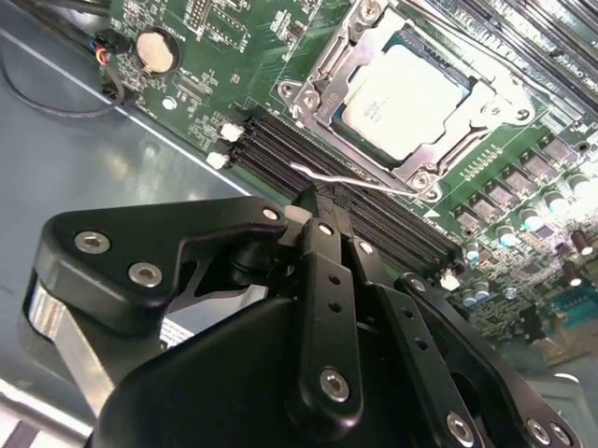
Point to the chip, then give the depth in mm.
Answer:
[401,97], 166 mm

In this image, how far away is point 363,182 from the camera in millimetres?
203

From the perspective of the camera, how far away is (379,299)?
97 millimetres

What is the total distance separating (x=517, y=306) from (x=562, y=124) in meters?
0.119

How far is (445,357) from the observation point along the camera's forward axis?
0.101 m

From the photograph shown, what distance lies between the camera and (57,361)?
0.076 meters

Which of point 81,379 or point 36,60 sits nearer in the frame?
point 81,379

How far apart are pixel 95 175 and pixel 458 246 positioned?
0.195 metres

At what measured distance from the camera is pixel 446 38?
0.499 ft

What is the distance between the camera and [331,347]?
7.0 centimetres

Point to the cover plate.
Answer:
(328, 76)

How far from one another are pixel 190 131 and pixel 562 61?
182mm

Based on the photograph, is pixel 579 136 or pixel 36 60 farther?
pixel 36 60

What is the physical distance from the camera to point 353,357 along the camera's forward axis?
0.229 feet

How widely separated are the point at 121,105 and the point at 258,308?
0.175m

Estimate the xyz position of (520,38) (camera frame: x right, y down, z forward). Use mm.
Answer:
(90, -74, 147)

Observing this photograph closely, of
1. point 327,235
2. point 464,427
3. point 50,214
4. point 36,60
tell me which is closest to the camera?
point 464,427

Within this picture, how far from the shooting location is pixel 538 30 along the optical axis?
14.3 cm

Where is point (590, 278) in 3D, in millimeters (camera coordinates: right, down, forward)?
(154, 30, 192)
